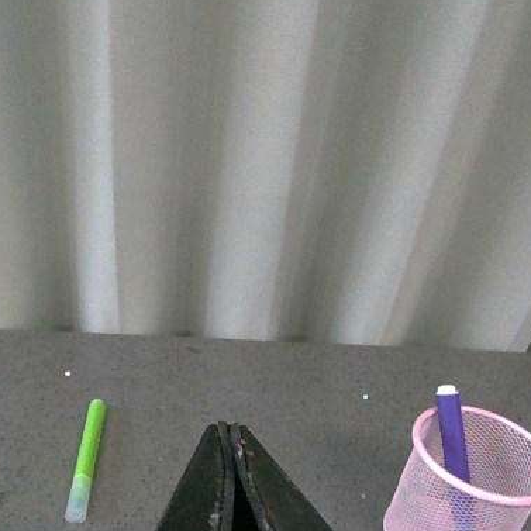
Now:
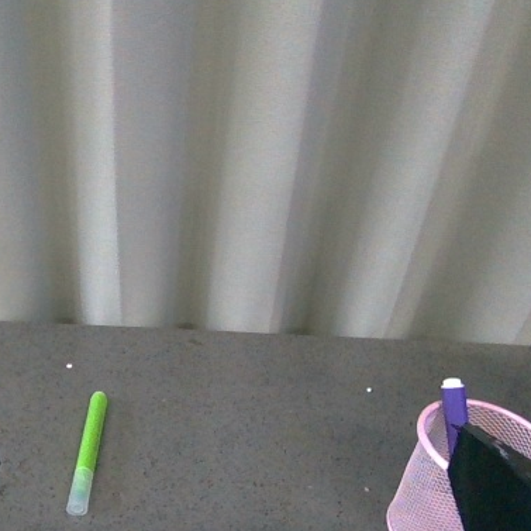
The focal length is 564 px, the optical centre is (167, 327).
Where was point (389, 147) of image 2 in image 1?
[384, 156]
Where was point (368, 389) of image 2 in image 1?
[364, 396]
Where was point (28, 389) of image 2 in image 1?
[27, 396]
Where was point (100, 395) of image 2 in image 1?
[99, 402]
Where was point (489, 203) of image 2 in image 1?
[483, 211]
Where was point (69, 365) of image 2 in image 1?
[68, 373]
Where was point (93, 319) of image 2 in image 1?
[92, 326]
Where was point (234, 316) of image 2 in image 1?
[231, 323]
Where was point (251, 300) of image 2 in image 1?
[248, 307]
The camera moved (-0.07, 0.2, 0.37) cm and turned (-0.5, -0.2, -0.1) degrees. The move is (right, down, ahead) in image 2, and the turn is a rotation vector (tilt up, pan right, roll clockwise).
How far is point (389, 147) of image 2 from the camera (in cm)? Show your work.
In image 1: (384, 156)
Lens distortion: small
With the camera's turn undone = (384, 156) rotated by (0.5, 0.2, 0.1) degrees = (387, 151)
Shift in y = 151 − 147 = 4 px, too small to triangulate
Depth by eye ≈ 55.8 cm
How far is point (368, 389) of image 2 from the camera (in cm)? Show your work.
In image 1: (364, 396)
Lens distortion: small
With the camera's turn undone = (364, 396) rotated by (0.5, 0.2, 0.1) degrees = (366, 391)
Shift in x = 366 − 368 = -2 px, too small to triangulate
Depth by eye ≈ 57.8 cm
